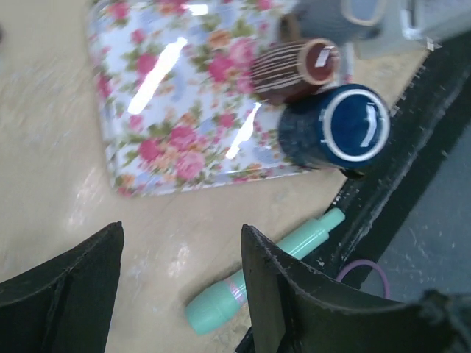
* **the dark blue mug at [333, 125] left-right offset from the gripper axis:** 0.137 m to the right
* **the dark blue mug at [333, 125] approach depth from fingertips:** 0.158 m
